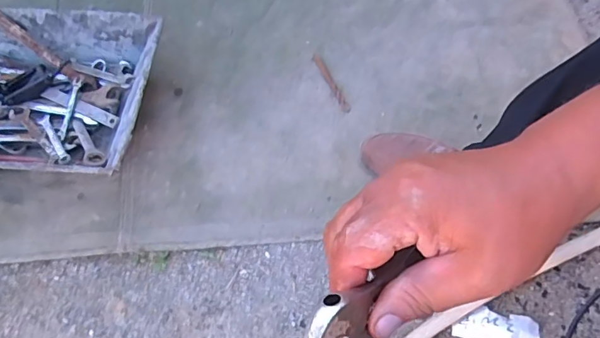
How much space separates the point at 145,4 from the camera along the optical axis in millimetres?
961

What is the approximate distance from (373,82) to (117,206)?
47.5cm

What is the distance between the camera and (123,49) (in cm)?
84.7

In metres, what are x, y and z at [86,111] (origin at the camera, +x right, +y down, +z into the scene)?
(-0.354, -0.094, 0.801)

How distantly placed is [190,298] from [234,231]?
0.117 metres

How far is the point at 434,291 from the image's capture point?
0.234 meters

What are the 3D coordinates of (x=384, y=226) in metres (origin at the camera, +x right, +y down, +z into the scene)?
(0.040, 0.027, 0.228)

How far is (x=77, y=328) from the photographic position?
0.701 m

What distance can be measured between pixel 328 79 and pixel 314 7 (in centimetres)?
15.1

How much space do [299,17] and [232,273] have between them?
46.0 centimetres

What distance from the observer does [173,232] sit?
755 millimetres

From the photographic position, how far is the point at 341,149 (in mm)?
803

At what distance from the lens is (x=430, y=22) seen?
3.026 feet

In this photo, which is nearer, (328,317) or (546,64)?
(328,317)

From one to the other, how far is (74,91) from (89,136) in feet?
0.275

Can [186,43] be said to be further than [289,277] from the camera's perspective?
Yes

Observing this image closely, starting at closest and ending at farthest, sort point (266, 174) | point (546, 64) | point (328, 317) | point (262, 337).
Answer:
1. point (328, 317)
2. point (262, 337)
3. point (266, 174)
4. point (546, 64)

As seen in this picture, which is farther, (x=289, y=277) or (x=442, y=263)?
(x=289, y=277)

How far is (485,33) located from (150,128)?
0.622 meters

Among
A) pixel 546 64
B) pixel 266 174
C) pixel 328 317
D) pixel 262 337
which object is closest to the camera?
pixel 328 317

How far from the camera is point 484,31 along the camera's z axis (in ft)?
2.910

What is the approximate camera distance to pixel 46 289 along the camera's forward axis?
72.5 centimetres

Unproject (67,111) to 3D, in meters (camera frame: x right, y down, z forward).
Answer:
(-0.387, -0.096, 0.806)
